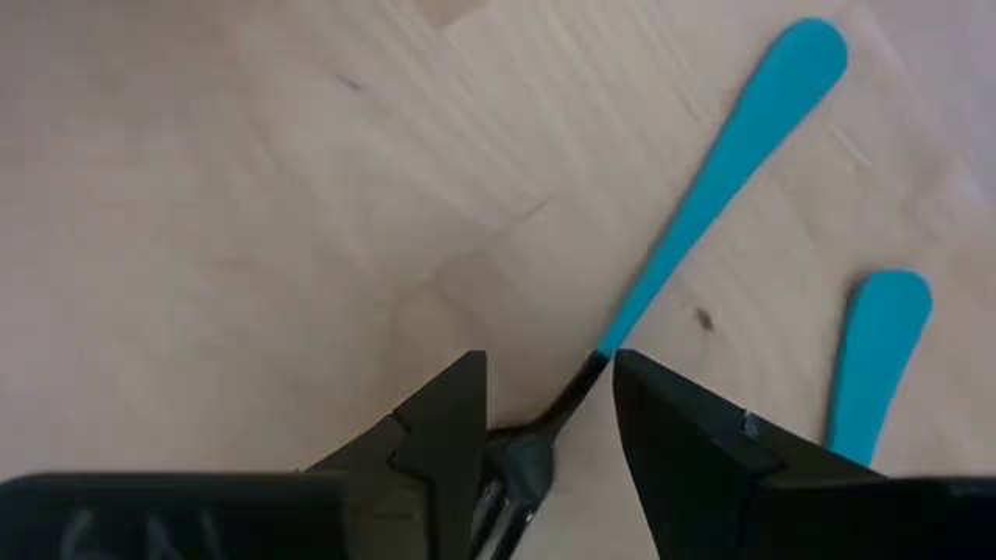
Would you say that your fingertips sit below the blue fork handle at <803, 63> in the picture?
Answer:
Yes.
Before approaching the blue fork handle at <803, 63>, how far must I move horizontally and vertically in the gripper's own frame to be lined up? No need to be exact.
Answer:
6 centimeters right, 6 centimeters up.
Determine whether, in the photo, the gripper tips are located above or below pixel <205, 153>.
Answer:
Below.
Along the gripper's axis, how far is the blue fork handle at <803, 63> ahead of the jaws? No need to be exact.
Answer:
3 centimeters.
